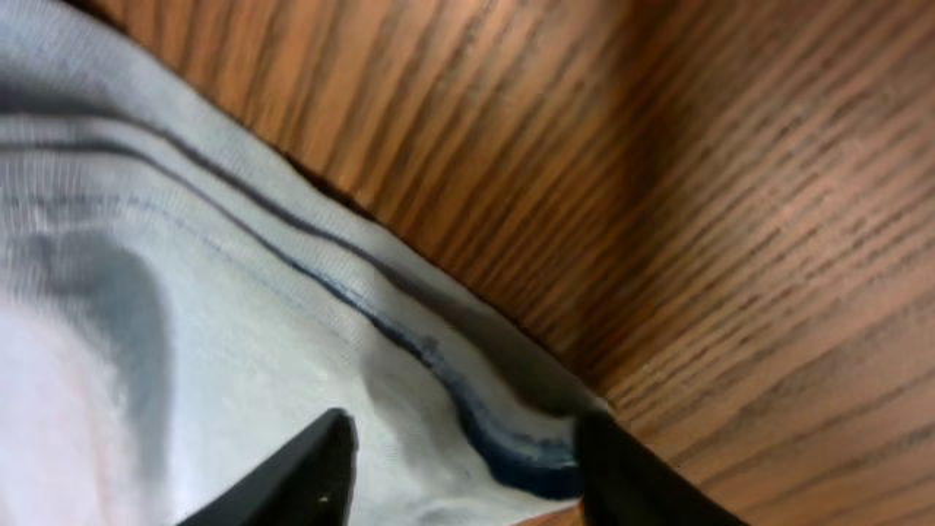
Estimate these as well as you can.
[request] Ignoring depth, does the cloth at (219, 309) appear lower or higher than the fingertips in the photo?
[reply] Higher
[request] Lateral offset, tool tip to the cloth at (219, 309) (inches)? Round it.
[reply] Left by 2 in
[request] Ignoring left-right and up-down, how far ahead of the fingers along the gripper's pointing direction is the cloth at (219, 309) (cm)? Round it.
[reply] Around 2 cm
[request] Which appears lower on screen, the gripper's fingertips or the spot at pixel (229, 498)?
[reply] The spot at pixel (229, 498)
